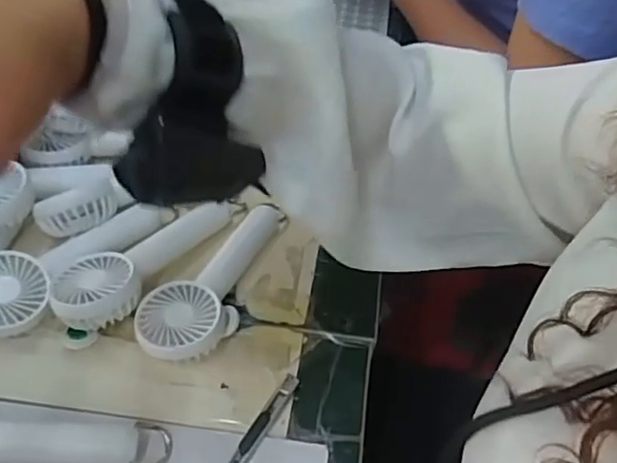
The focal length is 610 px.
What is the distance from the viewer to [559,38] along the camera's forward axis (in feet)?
1.607

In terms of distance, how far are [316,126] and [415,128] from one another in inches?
2.30

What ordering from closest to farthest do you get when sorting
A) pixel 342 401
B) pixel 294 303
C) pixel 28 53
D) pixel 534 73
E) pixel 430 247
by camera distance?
pixel 28 53 → pixel 534 73 → pixel 430 247 → pixel 342 401 → pixel 294 303

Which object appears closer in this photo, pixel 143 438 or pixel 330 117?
pixel 330 117

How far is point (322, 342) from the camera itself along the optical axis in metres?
0.454

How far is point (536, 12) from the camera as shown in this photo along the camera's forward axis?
0.505m

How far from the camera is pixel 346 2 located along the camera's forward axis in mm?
715

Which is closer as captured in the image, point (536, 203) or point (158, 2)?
point (158, 2)

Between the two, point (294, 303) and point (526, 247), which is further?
point (294, 303)

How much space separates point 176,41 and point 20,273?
0.826 feet

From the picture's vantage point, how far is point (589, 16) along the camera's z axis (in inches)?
18.62

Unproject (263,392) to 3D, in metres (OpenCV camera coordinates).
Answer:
(-0.030, 0.110, 0.428)

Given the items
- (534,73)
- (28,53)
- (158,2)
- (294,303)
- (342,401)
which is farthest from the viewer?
(294,303)

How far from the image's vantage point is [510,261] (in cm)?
36.6

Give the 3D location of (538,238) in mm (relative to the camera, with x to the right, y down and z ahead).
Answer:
(126, 4, 327)

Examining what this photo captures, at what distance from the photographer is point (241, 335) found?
0.452m

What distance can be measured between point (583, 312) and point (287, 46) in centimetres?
17.5

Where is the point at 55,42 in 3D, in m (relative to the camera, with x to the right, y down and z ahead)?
(-0.091, -0.069, 0.229)

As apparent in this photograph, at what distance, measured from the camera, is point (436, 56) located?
347 millimetres

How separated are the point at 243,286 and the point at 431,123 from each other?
217 millimetres

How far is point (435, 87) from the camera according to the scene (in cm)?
33.8

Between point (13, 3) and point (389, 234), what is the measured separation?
0.234 metres

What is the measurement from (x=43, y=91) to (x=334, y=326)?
0.289m
